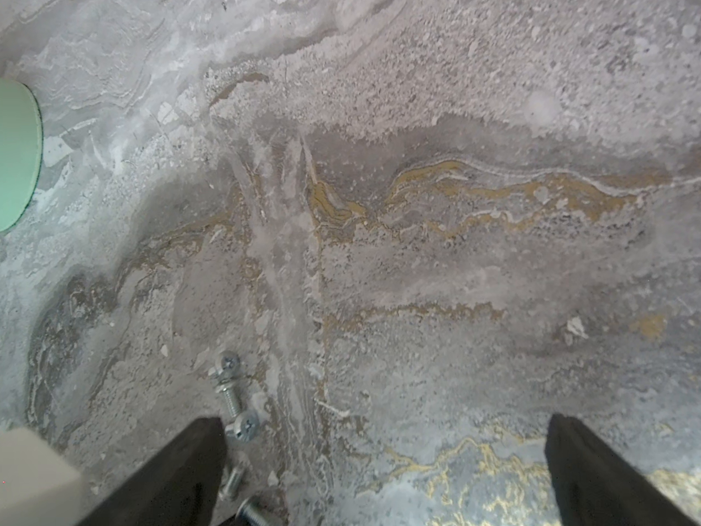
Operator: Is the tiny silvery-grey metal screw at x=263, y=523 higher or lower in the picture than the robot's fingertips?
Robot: lower
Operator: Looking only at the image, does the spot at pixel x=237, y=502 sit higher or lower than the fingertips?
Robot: lower
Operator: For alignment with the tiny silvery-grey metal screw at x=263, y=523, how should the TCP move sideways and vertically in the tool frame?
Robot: left by 5.7 centimeters and down by 10.1 centimeters
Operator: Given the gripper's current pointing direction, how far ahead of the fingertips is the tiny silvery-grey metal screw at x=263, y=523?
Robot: ~3.1 centimeters
